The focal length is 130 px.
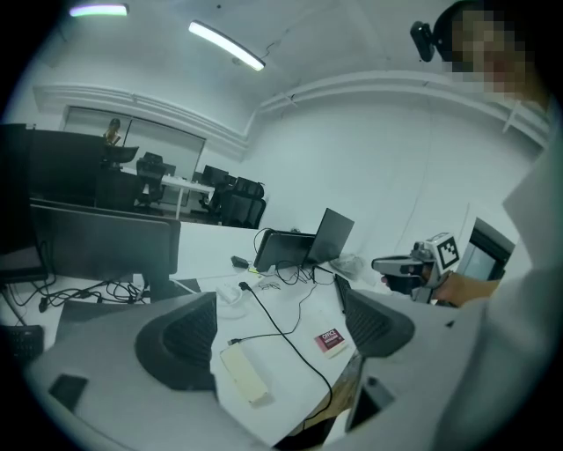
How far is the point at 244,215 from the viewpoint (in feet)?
4.603

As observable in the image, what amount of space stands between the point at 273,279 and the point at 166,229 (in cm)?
56.6

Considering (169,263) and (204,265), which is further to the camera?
(204,265)

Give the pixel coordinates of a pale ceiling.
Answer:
[334, 40]

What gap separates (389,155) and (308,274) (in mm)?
1504

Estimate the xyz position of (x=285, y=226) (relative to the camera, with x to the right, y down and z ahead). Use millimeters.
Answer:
(24, 4, 2058)

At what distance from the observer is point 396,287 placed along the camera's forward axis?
0.812 ft

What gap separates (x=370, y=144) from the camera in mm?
1263

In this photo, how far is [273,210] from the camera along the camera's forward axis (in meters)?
2.274

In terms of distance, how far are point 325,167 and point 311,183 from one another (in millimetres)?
282

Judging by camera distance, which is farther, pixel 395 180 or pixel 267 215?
pixel 267 215

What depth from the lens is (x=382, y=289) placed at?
105.2 centimetres

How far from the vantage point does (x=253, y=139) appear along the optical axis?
3004 millimetres

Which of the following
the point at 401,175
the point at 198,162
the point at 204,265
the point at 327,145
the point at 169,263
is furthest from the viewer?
the point at 198,162

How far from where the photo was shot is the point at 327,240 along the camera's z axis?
31.97 inches

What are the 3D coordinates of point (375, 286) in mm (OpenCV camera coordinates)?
(895, 591, 1091)

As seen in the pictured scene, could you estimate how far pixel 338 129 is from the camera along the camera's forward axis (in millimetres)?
1548

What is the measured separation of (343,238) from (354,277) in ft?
1.243
